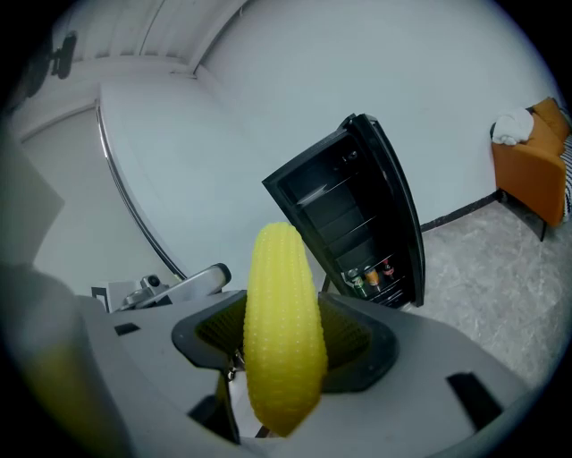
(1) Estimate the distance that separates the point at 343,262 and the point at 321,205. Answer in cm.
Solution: roughly 41.6cm
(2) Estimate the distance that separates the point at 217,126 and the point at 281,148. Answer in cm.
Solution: roughly 57.4cm
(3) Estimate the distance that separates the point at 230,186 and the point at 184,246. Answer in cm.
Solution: roughly 46.5cm
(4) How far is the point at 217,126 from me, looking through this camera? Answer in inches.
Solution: roughly 35.2in
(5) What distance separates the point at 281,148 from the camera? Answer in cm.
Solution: roughly 103.7cm
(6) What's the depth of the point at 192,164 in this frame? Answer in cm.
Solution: roughly 66.5cm
